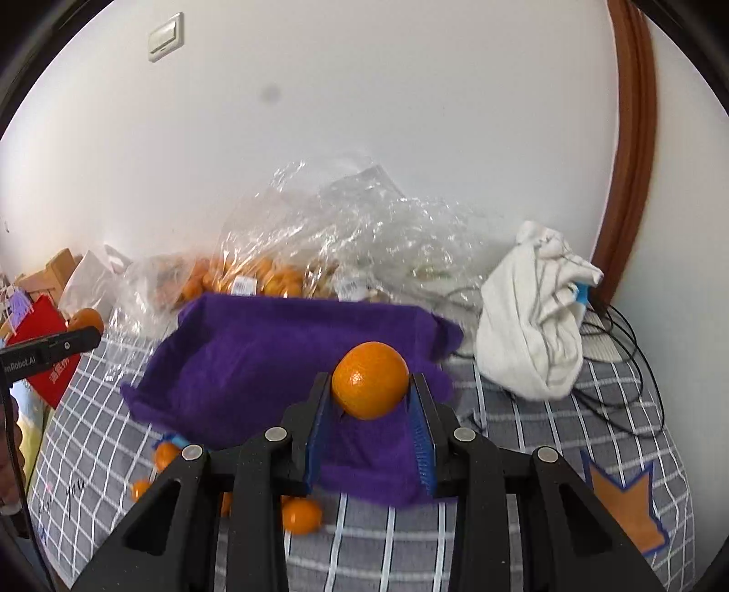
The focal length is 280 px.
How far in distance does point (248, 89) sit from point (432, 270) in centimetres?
40.9

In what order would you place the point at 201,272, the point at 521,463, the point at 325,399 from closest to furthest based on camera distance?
the point at 521,463 → the point at 325,399 → the point at 201,272

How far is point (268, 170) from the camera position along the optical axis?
0.40m

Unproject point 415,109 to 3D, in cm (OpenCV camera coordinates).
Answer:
(6.4, -28.3, 32.1)

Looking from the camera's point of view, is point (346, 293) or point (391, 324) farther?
point (346, 293)

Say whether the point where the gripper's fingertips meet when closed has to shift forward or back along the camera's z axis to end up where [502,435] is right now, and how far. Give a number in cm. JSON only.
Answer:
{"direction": "forward", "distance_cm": 10.3}

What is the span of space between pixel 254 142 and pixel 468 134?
329mm

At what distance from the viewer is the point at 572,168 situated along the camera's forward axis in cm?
32.9

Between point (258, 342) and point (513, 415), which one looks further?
point (258, 342)

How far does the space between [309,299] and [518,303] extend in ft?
0.82

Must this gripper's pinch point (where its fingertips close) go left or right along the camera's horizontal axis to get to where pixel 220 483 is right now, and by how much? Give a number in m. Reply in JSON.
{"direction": "left", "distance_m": 0.043}

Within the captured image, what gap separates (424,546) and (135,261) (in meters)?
0.82

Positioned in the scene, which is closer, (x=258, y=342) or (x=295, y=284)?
(x=258, y=342)

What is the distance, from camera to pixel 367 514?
0.19 m

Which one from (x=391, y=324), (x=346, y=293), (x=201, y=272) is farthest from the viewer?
(x=201, y=272)

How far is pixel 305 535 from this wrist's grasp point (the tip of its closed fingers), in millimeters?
169

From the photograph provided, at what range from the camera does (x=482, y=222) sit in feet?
1.22

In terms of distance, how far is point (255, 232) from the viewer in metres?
0.41

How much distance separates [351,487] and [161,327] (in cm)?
37.5

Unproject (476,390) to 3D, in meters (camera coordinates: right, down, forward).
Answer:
(0.112, 0.085, 0.272)

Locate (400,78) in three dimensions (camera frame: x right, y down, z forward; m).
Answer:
(0.043, -0.322, 0.291)

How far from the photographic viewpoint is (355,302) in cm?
34.6

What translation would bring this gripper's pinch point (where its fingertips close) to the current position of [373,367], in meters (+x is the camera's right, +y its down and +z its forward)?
(0.000, -0.015, -0.023)

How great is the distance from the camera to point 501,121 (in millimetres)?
311

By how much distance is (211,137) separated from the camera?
1.159ft

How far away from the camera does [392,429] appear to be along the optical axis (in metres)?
0.25

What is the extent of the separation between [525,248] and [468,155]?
17.1 centimetres
